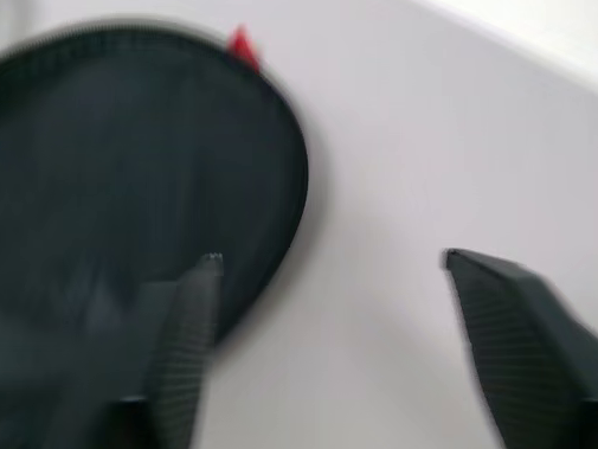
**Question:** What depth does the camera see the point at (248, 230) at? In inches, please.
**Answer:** Close to 8.5 inches.

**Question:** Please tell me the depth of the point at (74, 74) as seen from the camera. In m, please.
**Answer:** Roughly 0.256 meters.

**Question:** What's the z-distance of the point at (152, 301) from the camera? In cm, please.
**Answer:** Depth: 7.5 centimeters.

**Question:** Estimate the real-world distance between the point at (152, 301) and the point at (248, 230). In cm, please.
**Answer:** The distance is about 14.2 centimeters.

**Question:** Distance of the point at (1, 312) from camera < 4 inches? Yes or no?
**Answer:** No.

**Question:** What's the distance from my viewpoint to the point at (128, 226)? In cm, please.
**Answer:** 22.0 centimeters, roughly.

